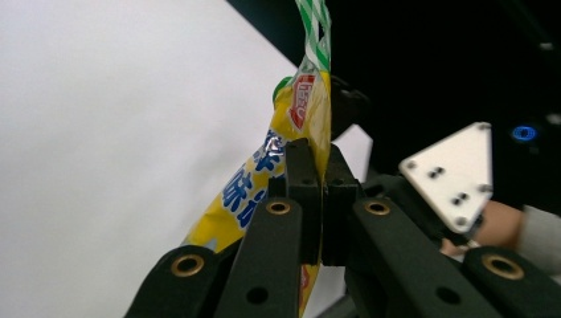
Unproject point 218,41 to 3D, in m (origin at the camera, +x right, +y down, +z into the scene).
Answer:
(-0.100, -0.191, 0.466)

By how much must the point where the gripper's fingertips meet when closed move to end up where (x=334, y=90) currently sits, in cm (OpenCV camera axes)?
(4.4, -7.0, 17.5)

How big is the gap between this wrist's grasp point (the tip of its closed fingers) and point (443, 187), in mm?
133

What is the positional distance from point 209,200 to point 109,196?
9.6cm

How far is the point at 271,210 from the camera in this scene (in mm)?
73

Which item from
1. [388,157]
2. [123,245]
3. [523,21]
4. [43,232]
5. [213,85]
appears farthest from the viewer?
[388,157]

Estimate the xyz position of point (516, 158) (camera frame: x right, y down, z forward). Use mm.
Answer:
(1122, -4, 1353)

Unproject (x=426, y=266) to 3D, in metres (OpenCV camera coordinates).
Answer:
(0.028, 0.021, 0.055)

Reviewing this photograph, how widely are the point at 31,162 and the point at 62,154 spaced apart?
0.022m

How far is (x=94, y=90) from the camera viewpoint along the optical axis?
0.965 feet

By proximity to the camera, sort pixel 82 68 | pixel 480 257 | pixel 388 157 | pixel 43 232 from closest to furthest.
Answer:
pixel 480 257, pixel 43 232, pixel 82 68, pixel 388 157

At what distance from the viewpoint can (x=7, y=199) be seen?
0.689 feet

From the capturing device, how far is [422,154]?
20.5cm

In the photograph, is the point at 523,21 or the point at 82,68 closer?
the point at 82,68

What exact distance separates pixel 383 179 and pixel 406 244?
0.197 meters

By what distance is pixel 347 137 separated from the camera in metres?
0.565

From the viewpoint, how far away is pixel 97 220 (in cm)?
23.8

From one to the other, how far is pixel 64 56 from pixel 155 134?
11.8 cm

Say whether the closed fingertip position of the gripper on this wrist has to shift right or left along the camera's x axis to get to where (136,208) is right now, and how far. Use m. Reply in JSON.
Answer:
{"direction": "left", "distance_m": 0.141}

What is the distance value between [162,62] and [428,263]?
0.390 meters

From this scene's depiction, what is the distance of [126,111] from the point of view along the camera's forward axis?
1.001ft

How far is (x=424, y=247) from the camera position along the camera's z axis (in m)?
0.061

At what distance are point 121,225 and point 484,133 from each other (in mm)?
304

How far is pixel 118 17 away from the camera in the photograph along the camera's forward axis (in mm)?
363

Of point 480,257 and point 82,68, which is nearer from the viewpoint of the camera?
point 480,257

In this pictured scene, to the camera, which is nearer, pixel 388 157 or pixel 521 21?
pixel 521 21

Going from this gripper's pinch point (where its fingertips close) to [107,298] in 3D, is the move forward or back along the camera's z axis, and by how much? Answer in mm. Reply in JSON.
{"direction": "forward", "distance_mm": 105}
